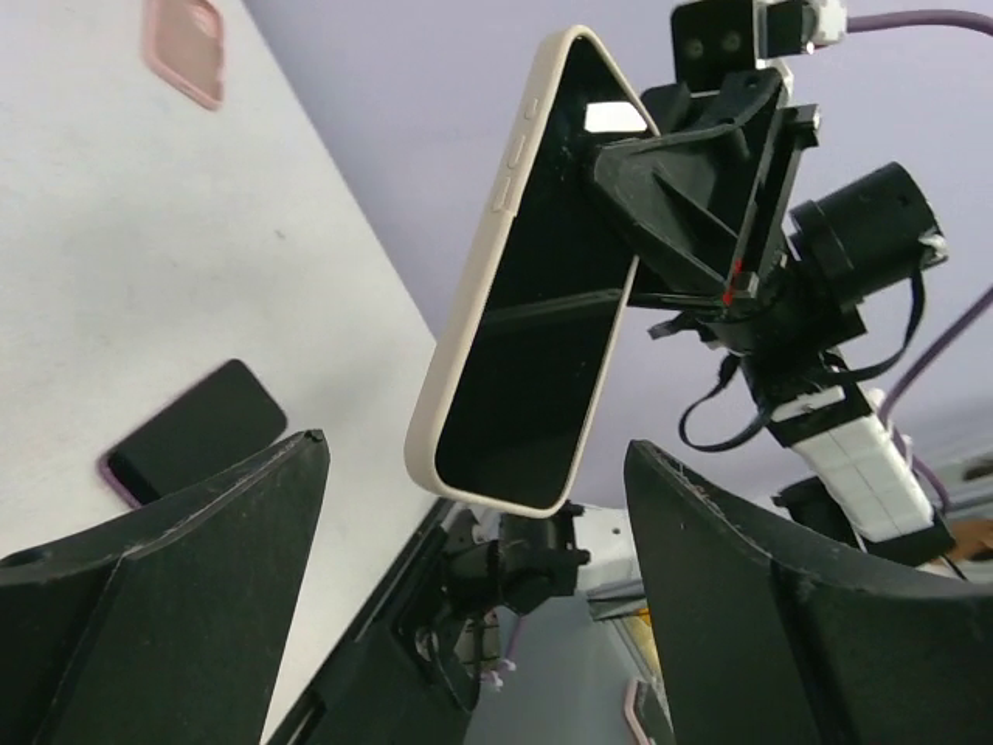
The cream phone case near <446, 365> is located 28 mm from the end effector's fingertips.
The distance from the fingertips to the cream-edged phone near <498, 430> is 33 mm.
